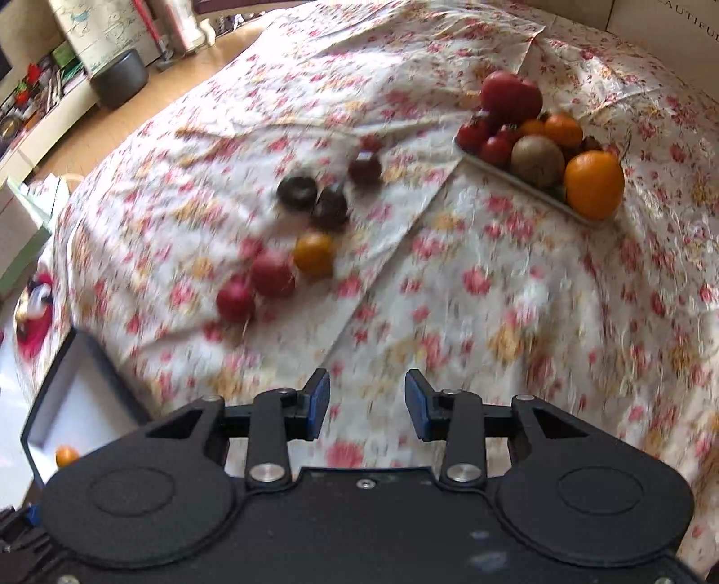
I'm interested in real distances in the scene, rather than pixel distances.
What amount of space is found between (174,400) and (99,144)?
6.387 feet

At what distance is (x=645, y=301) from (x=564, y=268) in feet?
0.335

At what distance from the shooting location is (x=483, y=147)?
0.306 metres

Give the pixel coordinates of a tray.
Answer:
[530, 191]

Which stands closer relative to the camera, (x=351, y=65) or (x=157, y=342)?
(x=157, y=342)

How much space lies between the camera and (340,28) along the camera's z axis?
1.707 ft

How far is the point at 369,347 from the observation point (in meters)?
0.260

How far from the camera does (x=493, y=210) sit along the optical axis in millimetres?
297

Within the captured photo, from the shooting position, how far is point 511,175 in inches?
11.79

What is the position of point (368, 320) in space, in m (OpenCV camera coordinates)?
(0.000, 0.020, 0.269)

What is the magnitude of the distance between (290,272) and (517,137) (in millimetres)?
269

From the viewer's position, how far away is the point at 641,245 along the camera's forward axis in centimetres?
26.8

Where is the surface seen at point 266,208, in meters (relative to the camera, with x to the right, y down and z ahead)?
(-0.102, -0.087, 0.317)

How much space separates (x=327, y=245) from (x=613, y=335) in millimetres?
265

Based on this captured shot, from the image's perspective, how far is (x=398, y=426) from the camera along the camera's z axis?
23.1 cm

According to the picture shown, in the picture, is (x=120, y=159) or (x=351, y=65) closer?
(x=351, y=65)

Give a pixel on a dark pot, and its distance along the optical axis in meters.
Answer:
(119, 79), 1.321 meters

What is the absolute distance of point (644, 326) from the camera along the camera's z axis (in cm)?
23.5

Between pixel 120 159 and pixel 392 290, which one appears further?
pixel 120 159
